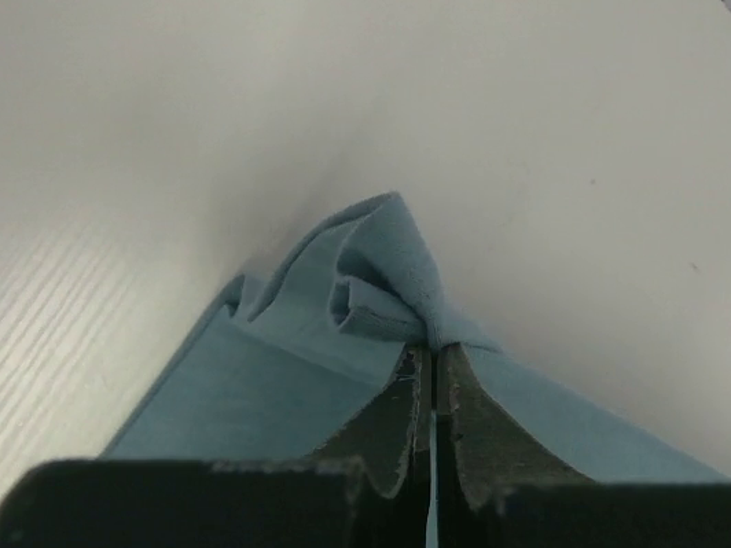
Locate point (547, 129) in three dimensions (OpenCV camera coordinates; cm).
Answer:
(11.1, -8.8, 35.1)

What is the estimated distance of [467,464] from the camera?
0.072 metres

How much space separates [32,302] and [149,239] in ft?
0.172

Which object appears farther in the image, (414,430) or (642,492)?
(414,430)

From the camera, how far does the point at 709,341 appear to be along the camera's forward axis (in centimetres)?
39.8

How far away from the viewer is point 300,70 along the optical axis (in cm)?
30.2

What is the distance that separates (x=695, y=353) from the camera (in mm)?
393

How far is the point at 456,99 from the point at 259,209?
0.127m

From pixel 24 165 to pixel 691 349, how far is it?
40.4cm

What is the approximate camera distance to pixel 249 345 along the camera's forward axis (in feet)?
0.951

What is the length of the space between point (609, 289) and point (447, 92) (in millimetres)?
162

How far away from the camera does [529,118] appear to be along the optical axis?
347 mm

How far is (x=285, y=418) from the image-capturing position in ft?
0.970

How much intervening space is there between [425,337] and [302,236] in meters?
0.168

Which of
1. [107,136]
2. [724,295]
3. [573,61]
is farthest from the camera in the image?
[724,295]

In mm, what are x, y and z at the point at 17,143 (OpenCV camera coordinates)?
(-143, -54, 264)

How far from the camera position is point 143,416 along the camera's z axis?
0.909ft

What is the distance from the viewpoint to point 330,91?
30.7 cm

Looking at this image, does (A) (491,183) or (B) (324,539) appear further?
(A) (491,183)

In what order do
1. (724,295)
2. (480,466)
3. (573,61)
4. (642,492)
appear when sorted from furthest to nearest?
1. (724,295)
2. (573,61)
3. (480,466)
4. (642,492)

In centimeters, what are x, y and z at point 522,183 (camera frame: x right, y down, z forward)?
(9.4, -5.4, 34.5)

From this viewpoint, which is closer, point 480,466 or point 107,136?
point 480,466

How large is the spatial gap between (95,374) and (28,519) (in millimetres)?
259
